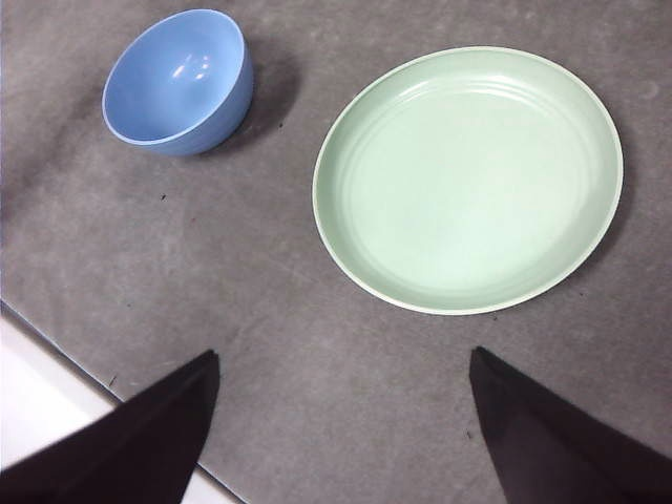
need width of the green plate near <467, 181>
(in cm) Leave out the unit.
19.7
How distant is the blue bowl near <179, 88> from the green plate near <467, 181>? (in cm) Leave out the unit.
28.4
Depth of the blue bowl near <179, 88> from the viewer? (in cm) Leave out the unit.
44.3
